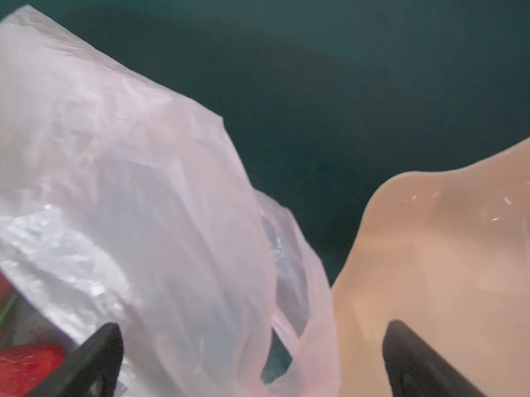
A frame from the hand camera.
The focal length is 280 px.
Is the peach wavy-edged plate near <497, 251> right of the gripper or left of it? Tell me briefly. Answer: Right, I think.
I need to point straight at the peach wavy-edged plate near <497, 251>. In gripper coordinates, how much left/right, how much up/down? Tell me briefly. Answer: The gripper should go 16.8cm to the right and 3.7cm down.
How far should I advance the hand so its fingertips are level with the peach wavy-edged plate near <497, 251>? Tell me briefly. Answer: Looks like 8.3cm.
